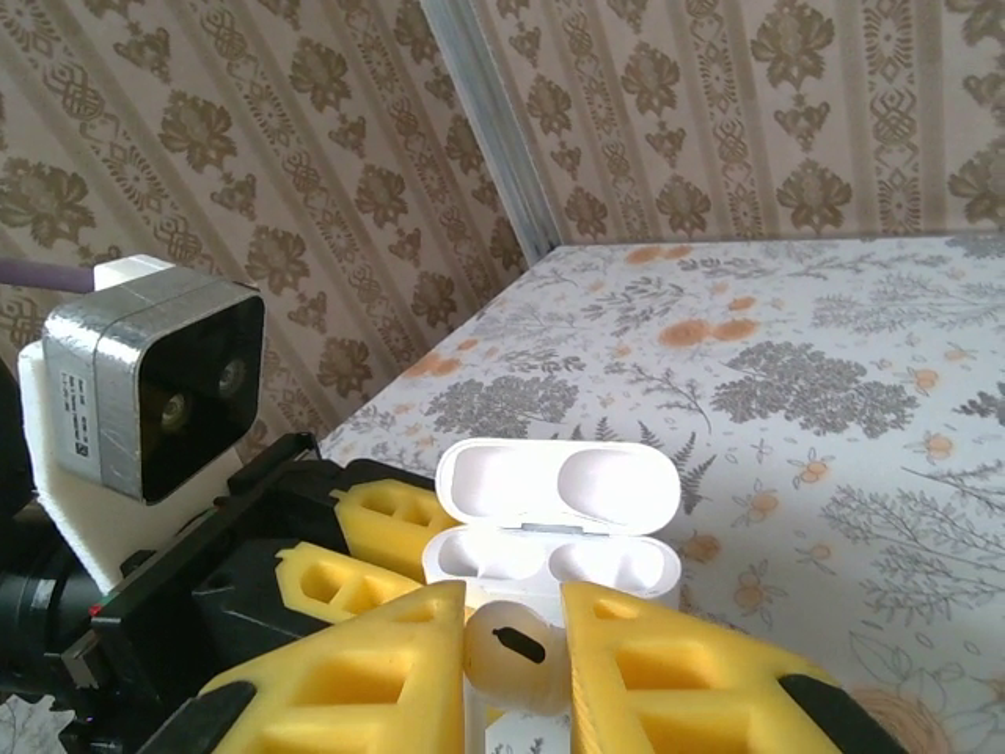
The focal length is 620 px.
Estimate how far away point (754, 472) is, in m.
0.359
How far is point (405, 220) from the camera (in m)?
0.720
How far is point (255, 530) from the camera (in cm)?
16.4
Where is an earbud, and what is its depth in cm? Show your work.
Location: (506, 651)
Edges: (516, 602), (516, 710)
Apparent span = 710 − 602 = 108 px
Real span ≈ 1.4 cm
Distance from the camera = focal length × real span / apparent span = 620 × 1.4 / 108 = 8.0 cm
